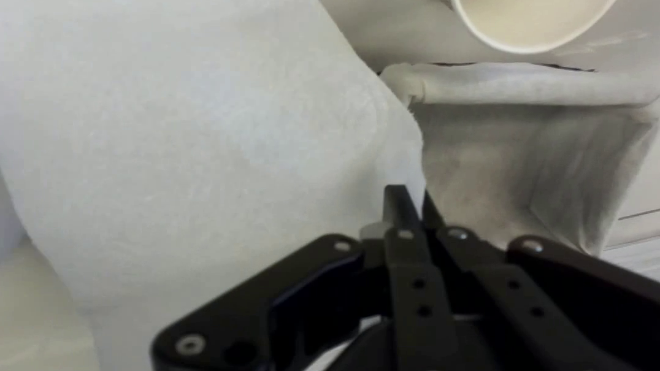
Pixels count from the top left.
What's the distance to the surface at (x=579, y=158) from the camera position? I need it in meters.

approx. 0.33 meters

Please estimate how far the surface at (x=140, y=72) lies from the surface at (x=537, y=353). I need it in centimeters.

approx. 21 centimeters

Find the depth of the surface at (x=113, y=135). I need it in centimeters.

approx. 22 centimeters

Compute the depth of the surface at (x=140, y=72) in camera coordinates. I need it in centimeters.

approx. 22 centimeters

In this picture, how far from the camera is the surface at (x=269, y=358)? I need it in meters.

approx. 0.09 meters

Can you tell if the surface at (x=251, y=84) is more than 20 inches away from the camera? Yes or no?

no

